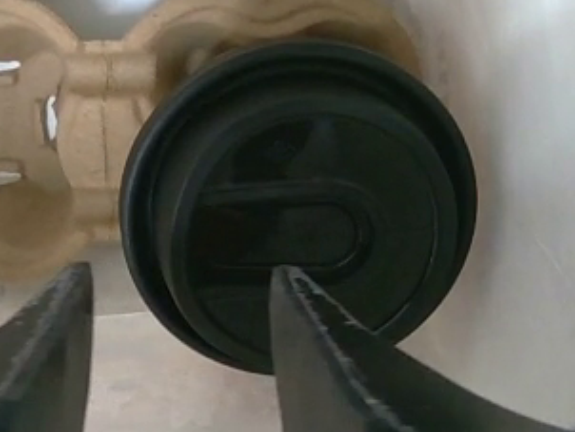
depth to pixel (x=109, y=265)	26.5 centimeters
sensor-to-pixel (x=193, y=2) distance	21.2 centimeters
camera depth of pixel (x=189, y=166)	16.2 centimeters
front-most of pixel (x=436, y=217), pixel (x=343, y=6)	pixel (x=436, y=217)
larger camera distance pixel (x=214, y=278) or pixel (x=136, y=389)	pixel (x=136, y=389)
